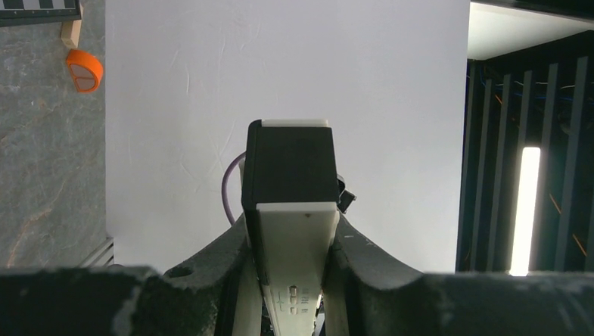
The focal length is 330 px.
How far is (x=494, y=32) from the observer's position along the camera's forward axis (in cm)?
177.8

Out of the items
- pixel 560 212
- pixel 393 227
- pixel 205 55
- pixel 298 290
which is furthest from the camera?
pixel 560 212

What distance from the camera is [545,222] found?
200.3 cm

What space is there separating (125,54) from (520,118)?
2286 millimetres

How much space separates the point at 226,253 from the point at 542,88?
2549 mm

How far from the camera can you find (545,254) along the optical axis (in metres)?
2.025

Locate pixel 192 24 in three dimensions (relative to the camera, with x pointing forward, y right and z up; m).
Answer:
(0.748, -0.241, 0.330)

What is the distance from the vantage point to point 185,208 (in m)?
0.781

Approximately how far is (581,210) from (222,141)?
2.111m

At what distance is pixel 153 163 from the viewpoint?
750 mm

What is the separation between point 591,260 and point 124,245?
226.3 cm

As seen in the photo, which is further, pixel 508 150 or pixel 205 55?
pixel 508 150

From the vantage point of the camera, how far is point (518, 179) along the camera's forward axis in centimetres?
208.4

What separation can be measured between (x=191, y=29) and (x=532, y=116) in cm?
215.7

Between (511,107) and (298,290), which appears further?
(511,107)

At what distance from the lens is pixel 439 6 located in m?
0.854

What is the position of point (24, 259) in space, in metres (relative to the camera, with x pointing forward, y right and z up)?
(0.406, -0.341, -0.114)

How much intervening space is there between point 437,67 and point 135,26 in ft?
2.473

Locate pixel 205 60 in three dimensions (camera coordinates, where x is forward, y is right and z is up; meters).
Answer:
(0.762, -0.214, 0.252)

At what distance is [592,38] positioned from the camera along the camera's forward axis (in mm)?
1754

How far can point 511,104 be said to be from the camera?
7.017 feet

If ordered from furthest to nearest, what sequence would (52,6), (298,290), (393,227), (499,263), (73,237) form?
(499,263) > (393,227) > (73,237) > (52,6) > (298,290)
